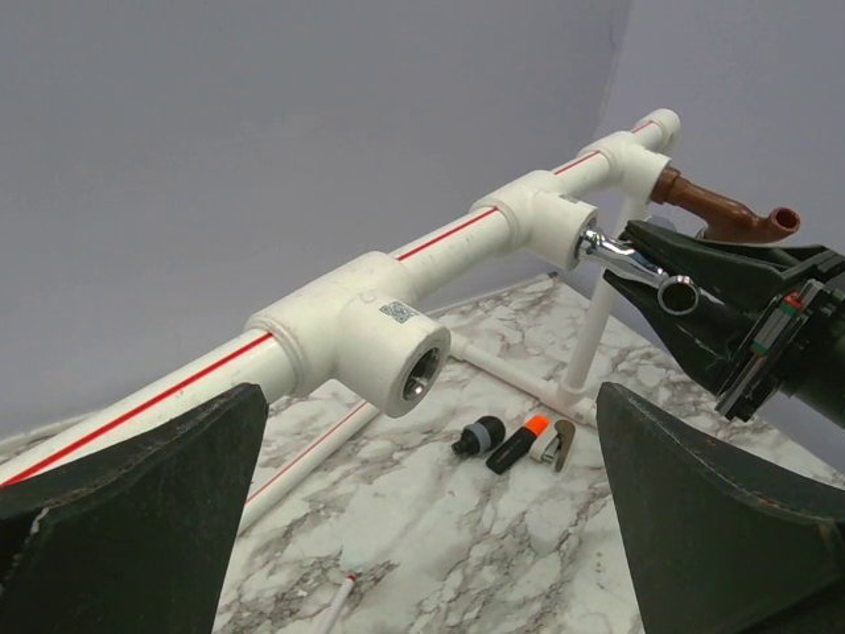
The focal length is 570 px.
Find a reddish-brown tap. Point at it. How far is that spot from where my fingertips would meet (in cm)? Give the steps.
Where the fingertips would meet: at (428, 395), depth ≈ 14.9 cm
Reddish-brown tap: at (733, 221), depth ≈ 39.3 cm
Ahead = object depth - fingertip depth = 39.3 - 14.9 = 24.4 cm
Right of the fingertips ≈ 19.9 cm
Down from the fingertips ≈ -8.9 cm
Distance = √(ahead² + right² + down²) = √(24.4² + 19.9² + (-8.9)²) = 32.7 cm
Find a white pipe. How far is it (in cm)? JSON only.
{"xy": [267, 494], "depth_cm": 57.0}
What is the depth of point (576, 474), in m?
0.669
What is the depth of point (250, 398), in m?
0.137
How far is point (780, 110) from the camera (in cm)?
71.0
